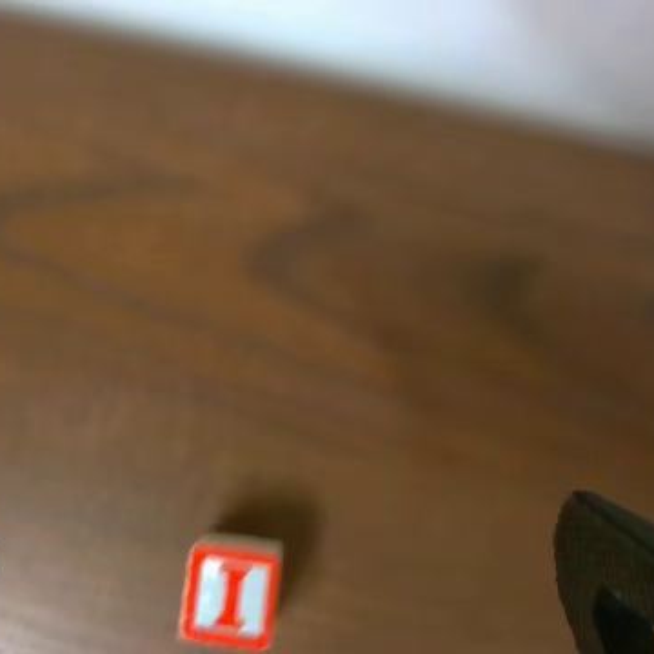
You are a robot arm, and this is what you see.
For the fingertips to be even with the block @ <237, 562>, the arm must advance 7 cm.
